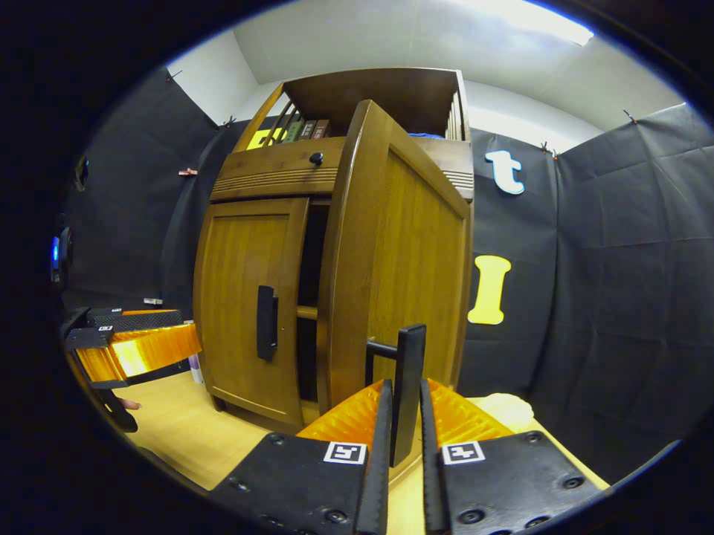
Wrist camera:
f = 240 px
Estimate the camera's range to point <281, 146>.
455 mm.

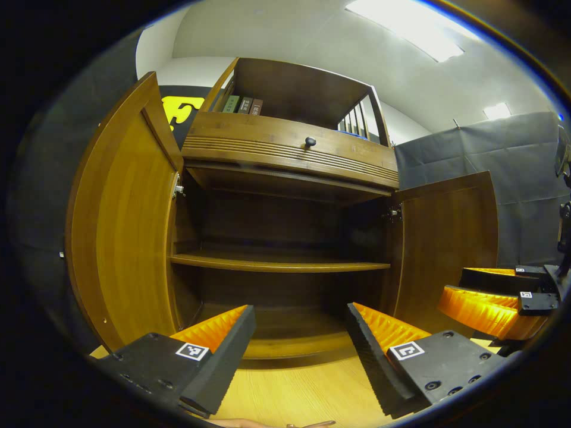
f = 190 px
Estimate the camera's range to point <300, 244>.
721 mm.

